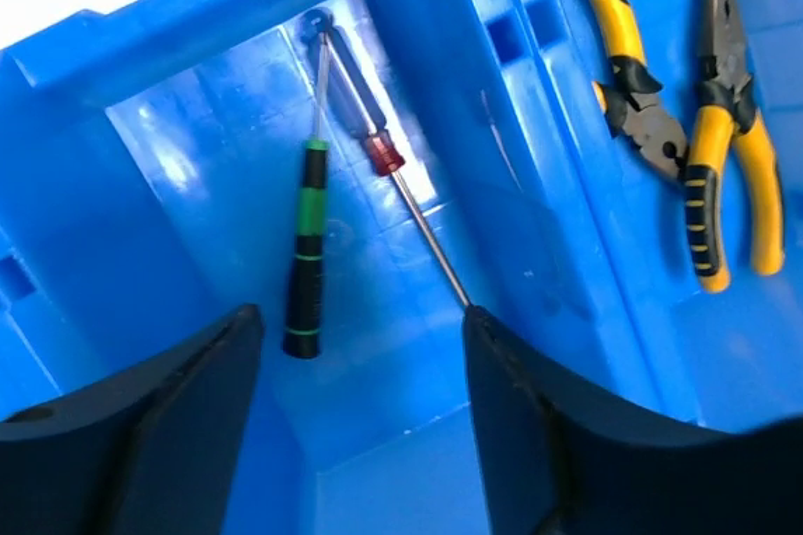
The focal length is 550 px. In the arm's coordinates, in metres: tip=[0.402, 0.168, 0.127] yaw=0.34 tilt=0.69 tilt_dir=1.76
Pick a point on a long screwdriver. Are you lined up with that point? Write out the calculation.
Long screwdriver: at (381, 151)
Where the gripper would land if lowered vertically: (342, 245)
Error right in the image ≈ 0.016 m
Error up in the image ≈ 0.043 m
Image right, in the arm's axes = (cos(yaw), sin(yaw)) = (cos(0.34), sin(0.34)) = (0.943, 0.333)
Image up, in the arm's axes = (-sin(yaw), cos(yaw)) = (-0.333, 0.943)
Move = error right * image right + error up * image up = 0.016 * (0.943, 0.333) + 0.043 * (-0.333, 0.943) = (0.001, 0.046) m
Target = tip + move = (0.402, 0.168) + (0.001, 0.046) = (0.403, 0.214) m
Distance to move = sqrt(0.001^2 + 0.046^2) = 0.046 m
Lined up (within 0.02 m)? 0.046 >= 0.02, so no
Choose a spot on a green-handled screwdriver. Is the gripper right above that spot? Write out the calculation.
Green-handled screwdriver: at (304, 287)
Where the gripper would land if lowered vertically: (342, 245)
Error right in the image ≈ -0.017 m
Error up in the image ≈ -0.016 m
Image right, in the arm's axes = (cos(yaw), sin(yaw)) = (cos(0.34), sin(0.34)) = (0.943, 0.333)
Image up, in the arm's axes = (-sin(yaw), cos(yaw)) = (-0.333, 0.943)
Move = error right * image right + error up * image up = -0.017 * (0.943, 0.333) + (-0.016) * (-0.333, 0.943) = (-0.011, -0.021) m
Target = tip + move = (0.402, 0.168) + (-0.011, -0.021) = (0.391, 0.147) m
Distance to move = sqrt((-0.011)^2 + (-0.021)^2) = 0.024 m
Lined up (within 0.02 m)? 0.024 >= 0.02, so no
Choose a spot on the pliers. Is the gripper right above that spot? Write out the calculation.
Pliers: at (728, 116)
Where the gripper would land if lowered vertically: (342, 245)
Error right in the image ≈ 0.171 m
Error up in the image ≈ 0.060 m
Image right, in the arm's axes = (cos(yaw), sin(yaw)) = (cos(0.34), sin(0.34)) = (0.943, 0.333)
Image up, in the arm's axes = (-sin(yaw), cos(yaw)) = (-0.333, 0.943)
Move = error right * image right + error up * image up = 0.171 * (0.943, 0.333) + 0.060 * (-0.333, 0.943) = (0.141, 0.114) m
Target = tip + move = (0.402, 0.168) + (0.141, 0.114) = (0.543, 0.282) m
Distance to move = sqrt(0.141^2 + 0.114^2) = 0.181 m
Lined up (within 0.02 m)? 0.181 >= 0.02, so no
